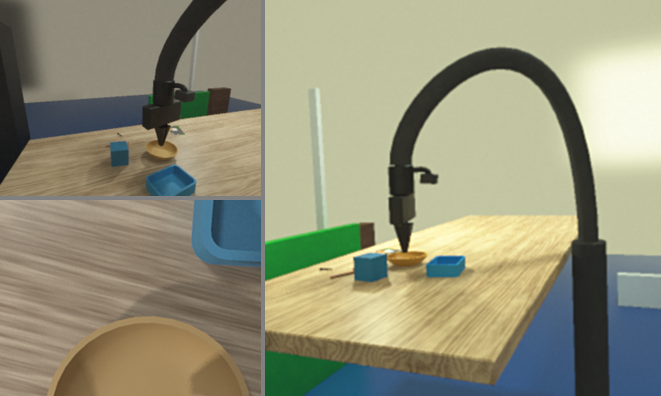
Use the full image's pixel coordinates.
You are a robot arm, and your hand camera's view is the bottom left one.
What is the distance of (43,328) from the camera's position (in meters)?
0.19

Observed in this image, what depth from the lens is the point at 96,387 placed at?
0.18 meters

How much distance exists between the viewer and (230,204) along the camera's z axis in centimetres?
18.5

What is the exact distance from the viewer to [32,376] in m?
0.19

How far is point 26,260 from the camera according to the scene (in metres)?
0.19

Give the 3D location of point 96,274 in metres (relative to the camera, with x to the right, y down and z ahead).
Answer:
(-0.018, -0.013, 0.188)

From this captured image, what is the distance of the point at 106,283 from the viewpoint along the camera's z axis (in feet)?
0.62

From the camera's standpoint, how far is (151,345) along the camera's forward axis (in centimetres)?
18.2

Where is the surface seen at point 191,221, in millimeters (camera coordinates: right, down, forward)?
(32, -40, 188)

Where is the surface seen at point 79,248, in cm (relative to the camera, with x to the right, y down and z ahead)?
(-2.7, -2.6, 18.8)

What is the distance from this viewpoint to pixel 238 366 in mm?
188

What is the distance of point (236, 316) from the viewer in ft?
0.62
